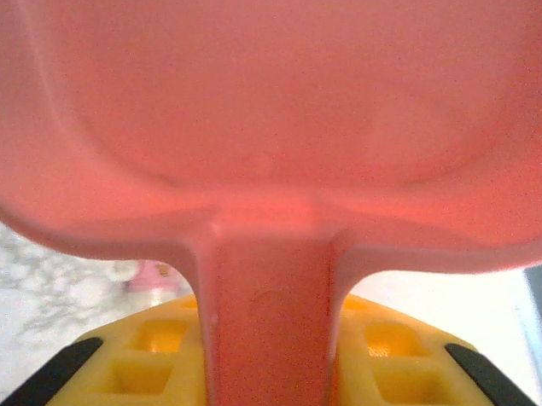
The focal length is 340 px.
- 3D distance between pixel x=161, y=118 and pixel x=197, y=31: 1 inch.
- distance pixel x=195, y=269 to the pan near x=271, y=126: 2 inches.
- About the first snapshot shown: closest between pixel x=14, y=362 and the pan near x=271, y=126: The pan near x=271, y=126.
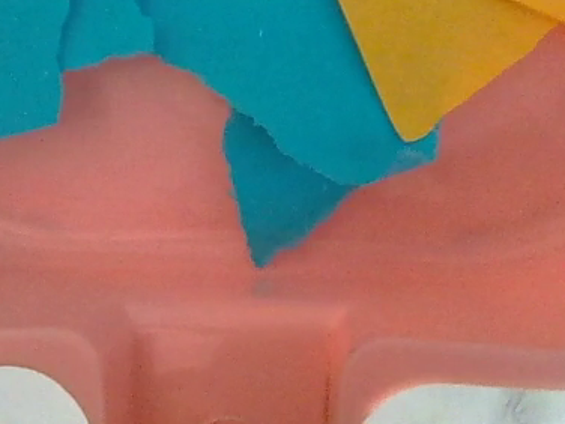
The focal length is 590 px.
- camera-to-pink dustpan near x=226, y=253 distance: 3 inches.
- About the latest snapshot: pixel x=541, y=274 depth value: 3 inches.
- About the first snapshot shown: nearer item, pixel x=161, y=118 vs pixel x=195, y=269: Pixel x=195, y=269.
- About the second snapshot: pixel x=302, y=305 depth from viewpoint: 3 inches.
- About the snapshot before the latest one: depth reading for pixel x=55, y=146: 4 inches.
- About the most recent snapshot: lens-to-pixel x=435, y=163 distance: 3 inches.
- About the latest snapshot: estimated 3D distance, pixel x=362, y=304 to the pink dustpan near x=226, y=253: 1 inch.
